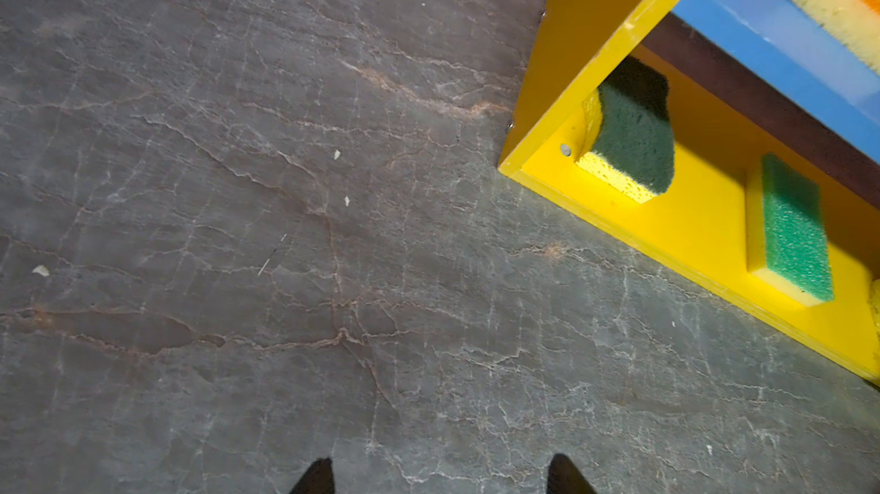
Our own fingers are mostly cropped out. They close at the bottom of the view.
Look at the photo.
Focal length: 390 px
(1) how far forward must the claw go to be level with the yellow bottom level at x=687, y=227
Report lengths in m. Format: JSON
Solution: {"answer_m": 0.225}
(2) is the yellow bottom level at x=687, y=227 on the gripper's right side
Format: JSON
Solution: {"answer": true}
